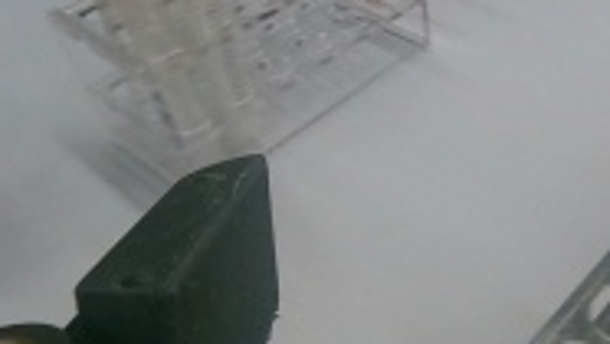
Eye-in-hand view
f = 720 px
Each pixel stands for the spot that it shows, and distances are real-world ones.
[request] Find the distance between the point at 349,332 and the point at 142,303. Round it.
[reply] ~20 cm.
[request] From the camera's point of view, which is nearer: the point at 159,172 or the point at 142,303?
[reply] The point at 142,303.
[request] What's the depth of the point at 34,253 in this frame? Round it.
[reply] ~34 cm.
